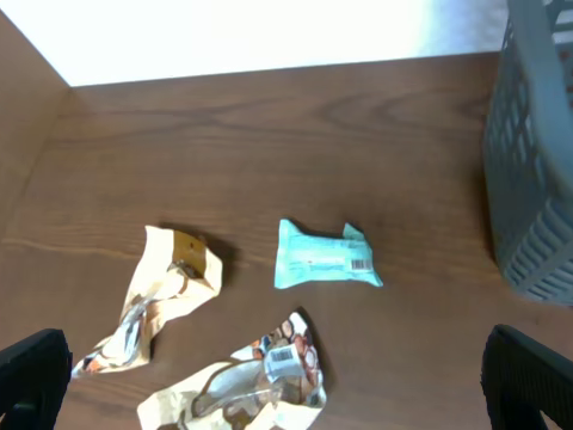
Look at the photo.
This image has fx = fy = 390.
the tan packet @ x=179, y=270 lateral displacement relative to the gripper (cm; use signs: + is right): -9.1
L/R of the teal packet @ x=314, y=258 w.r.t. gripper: right
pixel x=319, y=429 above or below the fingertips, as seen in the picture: below
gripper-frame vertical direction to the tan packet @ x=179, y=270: down
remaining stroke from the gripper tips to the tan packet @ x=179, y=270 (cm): 33.2
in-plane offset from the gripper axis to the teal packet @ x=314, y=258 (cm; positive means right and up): (7.2, -17.2)
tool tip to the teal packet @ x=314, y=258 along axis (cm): 31.4
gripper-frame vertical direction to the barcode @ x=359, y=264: down
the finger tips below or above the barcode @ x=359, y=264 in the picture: below
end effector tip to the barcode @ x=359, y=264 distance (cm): 36.6
